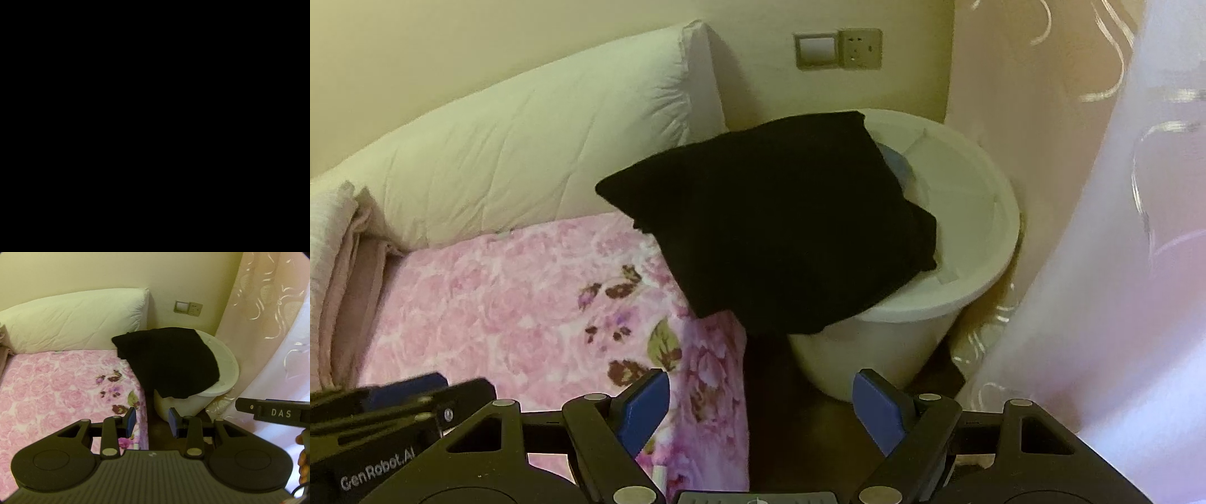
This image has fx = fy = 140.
how far the black garment @ <171, 362> from the white pillow @ <77, 320>
(in mm) Number only.
Answer: 473
how far the pale patterned curtain @ <271, 329> from the white plastic bucket @ <225, 376>
(in mm) Number only.
Answer: 336
Report the depth value at the white plastic bucket @ <225, 376>. (in mm) Number only.
Answer: 662
Determine whether the black garment @ <171, 362> is located at a distance greater than 320 mm from the camera.
Answer: Yep
Measure how far the spot at <144, 351> and the pink rose-patterned cover @ <58, 392> are from each other. (in mm) Number only.
Answer: 411
Tell me the distance from the viewpoint to the white pillow @ <77, 320>. (in mm) Number only.
Answer: 578
Estimate the distance between the camera and the pink rose-patterned cover @ <58, 392>. (in mm) Number only.
Answer: 521
Distance of the pale patterned curtain @ <271, 329> from camera < 1100 mm?
Answer: Yep
